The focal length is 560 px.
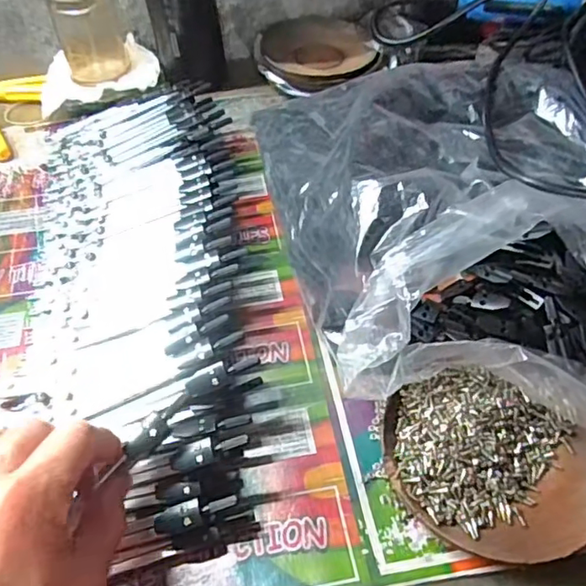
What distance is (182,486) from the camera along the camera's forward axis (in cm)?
28.4

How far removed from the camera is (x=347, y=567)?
27.0 centimetres

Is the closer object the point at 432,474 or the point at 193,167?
the point at 432,474

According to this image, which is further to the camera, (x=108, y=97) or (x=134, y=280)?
(x=108, y=97)

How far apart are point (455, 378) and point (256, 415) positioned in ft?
0.38

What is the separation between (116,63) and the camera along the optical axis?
55.4 centimetres

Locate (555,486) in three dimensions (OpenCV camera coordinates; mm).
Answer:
(133, 98, 285)

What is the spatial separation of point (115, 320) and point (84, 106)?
0.29 m

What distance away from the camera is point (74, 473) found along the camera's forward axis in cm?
22.3

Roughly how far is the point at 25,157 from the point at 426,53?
0.42m

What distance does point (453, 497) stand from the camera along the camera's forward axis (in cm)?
27.7

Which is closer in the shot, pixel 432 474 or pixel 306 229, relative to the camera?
pixel 432 474

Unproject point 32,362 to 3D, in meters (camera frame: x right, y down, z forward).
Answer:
(-0.162, 0.043, 0.349)

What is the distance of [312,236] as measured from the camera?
0.36m

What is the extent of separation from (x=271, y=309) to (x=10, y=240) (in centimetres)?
22.2

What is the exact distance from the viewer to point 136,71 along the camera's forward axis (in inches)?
22.01

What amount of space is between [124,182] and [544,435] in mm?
340

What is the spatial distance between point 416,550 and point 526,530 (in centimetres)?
5.4

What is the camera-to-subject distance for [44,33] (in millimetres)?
559

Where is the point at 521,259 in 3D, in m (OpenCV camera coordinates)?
(0.150, -0.022, 0.368)

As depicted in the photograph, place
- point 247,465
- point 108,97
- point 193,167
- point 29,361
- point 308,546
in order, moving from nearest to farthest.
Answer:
1. point 308,546
2. point 247,465
3. point 29,361
4. point 193,167
5. point 108,97

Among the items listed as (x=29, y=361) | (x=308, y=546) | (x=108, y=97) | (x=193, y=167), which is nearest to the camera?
(x=308, y=546)

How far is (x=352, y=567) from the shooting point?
0.27 metres
